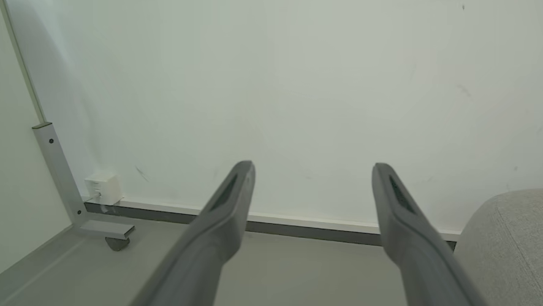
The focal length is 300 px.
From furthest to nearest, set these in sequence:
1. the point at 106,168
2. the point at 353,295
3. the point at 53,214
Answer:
the point at 106,168
the point at 53,214
the point at 353,295

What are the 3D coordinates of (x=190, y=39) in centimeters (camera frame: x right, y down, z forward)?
(-19.3, -27.3, 75.5)

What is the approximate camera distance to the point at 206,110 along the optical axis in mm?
821

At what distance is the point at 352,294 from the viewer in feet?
2.201

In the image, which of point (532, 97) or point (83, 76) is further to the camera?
point (83, 76)

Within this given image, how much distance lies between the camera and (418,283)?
0.218 feet

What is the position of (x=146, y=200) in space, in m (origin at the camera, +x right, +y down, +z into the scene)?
(-0.405, 0.154, 1.047)

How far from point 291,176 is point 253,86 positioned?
9.97 inches

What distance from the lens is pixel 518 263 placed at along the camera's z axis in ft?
0.982

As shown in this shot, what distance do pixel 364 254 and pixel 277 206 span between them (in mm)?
276

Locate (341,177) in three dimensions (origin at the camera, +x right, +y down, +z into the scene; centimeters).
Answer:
(17.8, 6.3, 75.7)

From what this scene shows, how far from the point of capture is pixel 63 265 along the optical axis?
91.1cm

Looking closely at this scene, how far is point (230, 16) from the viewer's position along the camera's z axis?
69.5 centimetres

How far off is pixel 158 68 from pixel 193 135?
0.633ft

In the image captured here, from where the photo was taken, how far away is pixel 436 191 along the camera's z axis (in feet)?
2.230

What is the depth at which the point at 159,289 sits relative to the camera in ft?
0.221

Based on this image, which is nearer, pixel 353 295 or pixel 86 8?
pixel 353 295

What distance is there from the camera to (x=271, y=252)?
2.768 ft

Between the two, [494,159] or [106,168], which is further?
[106,168]

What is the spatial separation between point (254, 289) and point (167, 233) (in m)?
0.380

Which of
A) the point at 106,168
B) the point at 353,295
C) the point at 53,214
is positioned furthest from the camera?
the point at 106,168

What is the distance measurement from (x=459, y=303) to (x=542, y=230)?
385 millimetres
